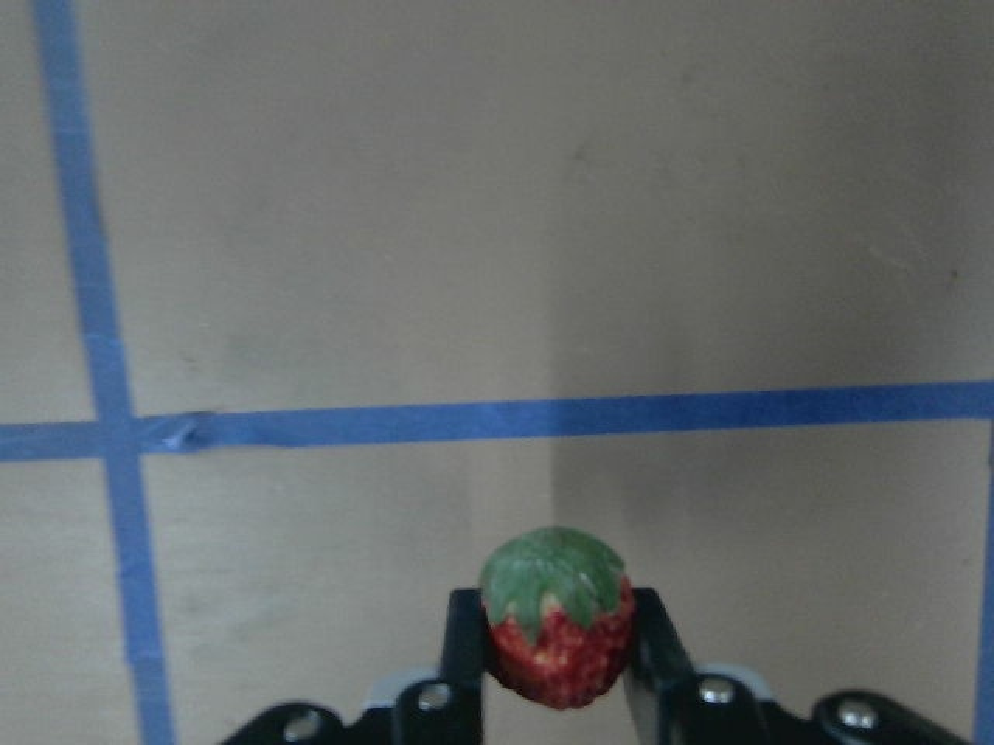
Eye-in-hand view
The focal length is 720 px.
Q1. Camera's view: is leftward or rightward the way to push the blue tape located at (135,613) so it ends up touching the strawberry located at (553,585)? Answer in JSON.
A1. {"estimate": "rightward"}

Q2. If the photo were cut vertically halfway between the strawberry located at (553,585) and the blue tape, would the strawberry located at (553,585) be on the right or left piece? Answer in JSON.
A2. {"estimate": "right"}

